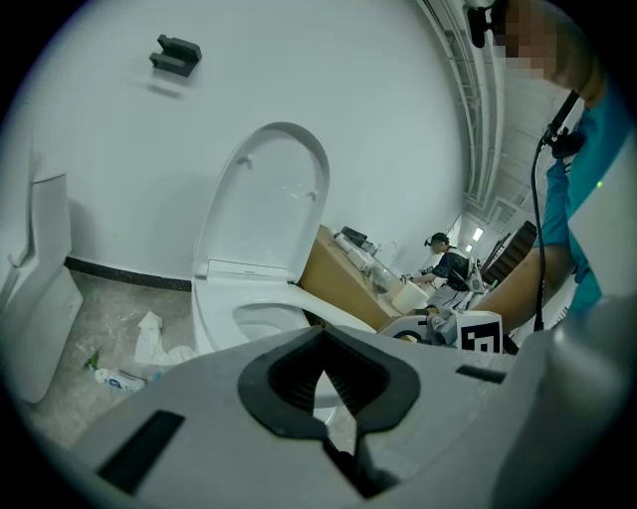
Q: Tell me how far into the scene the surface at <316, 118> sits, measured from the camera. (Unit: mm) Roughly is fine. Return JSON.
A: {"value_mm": 567}
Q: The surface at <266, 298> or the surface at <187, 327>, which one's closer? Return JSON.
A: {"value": "surface at <266, 298>"}
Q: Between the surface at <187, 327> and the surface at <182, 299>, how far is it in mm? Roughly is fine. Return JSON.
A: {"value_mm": 186}
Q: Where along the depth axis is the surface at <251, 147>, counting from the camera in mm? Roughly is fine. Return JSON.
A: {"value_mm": 348}
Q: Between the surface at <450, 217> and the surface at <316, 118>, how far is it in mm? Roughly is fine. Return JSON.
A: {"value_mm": 3214}
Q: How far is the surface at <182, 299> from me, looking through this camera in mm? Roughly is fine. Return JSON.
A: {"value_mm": 675}
